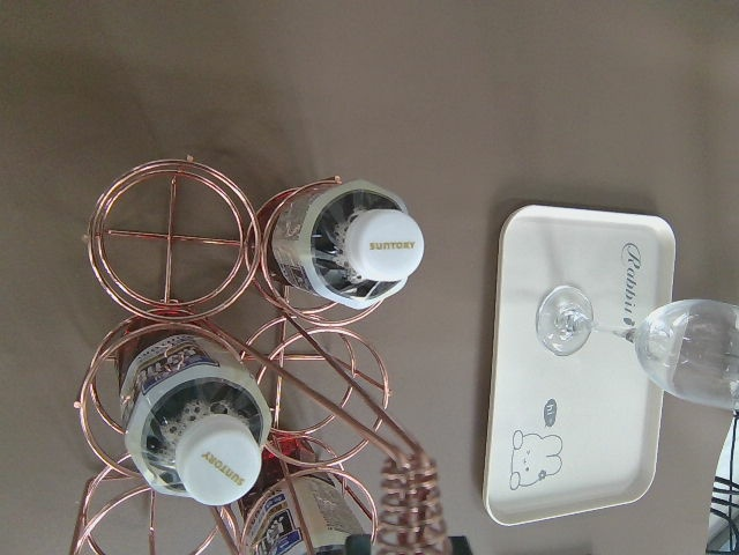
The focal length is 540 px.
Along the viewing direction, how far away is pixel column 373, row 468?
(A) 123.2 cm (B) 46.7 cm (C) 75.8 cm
B
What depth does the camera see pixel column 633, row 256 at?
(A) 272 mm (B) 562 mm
B
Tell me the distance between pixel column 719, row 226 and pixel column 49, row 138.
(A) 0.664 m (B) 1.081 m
A
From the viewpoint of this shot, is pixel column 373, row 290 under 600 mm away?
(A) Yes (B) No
A
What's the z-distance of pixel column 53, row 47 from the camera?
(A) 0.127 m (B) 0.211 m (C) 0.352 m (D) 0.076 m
C
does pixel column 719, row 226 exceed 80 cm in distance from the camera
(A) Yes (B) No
B
